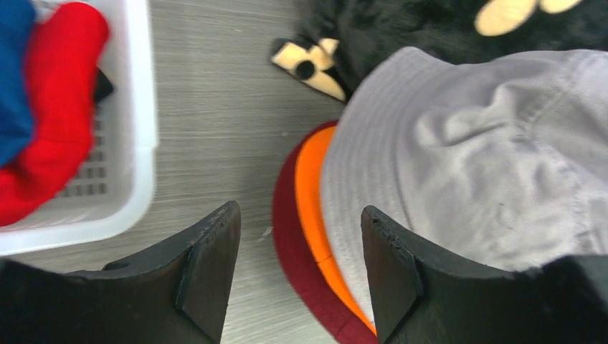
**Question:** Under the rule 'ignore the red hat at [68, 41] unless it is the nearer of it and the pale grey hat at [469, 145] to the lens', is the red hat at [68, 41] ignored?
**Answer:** yes

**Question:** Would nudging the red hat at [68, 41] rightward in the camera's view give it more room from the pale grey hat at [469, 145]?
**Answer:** no

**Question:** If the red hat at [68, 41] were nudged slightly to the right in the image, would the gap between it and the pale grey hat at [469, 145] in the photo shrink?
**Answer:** yes

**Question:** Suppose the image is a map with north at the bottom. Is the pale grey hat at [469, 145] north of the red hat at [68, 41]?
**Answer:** yes

